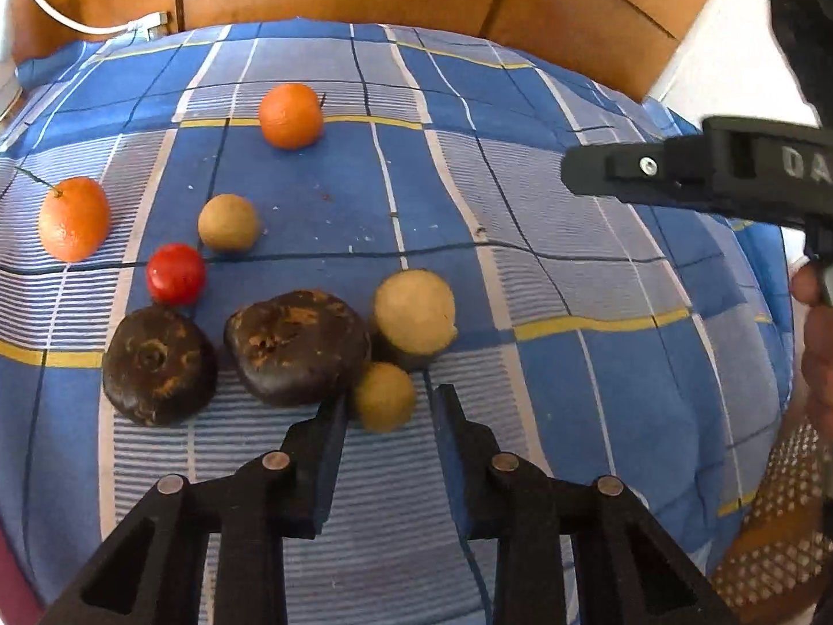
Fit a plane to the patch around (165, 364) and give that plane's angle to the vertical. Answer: 79°
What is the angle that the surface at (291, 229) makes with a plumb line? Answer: 90°
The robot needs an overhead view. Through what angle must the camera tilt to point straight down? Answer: 31°
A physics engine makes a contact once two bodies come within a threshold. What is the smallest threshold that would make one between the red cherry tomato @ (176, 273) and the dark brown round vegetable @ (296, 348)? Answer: 1.0 inches
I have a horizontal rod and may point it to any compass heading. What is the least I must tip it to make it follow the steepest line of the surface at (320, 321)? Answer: 18°
